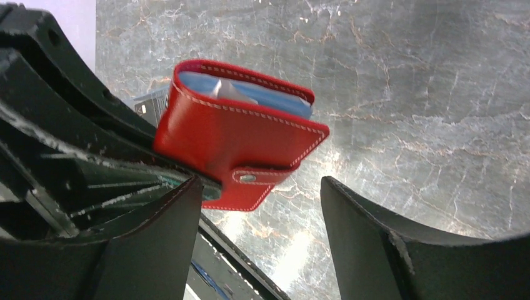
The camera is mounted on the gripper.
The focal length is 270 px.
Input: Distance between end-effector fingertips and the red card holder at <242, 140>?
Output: 3.1cm.
